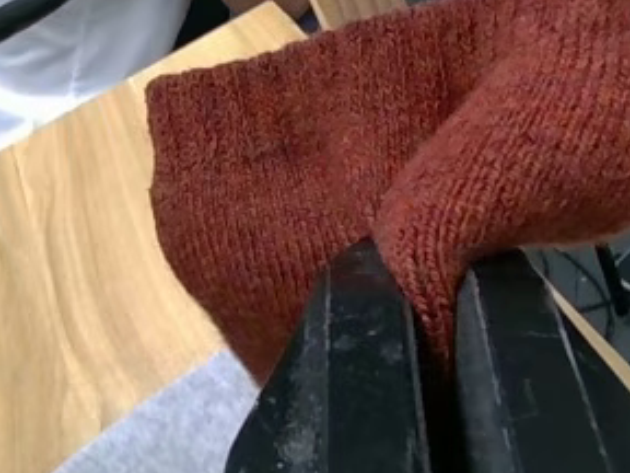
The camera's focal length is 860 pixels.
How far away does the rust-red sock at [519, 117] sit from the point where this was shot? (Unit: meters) 0.088 meters.
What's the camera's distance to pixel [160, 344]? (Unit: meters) 0.370 meters.
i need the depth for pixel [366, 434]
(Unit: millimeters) 65 millimeters.
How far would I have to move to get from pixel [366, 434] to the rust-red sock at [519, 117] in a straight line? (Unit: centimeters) 4.0 centimeters.
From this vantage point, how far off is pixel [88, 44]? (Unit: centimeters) 90.0 centimeters.
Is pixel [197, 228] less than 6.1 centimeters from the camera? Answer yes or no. No.
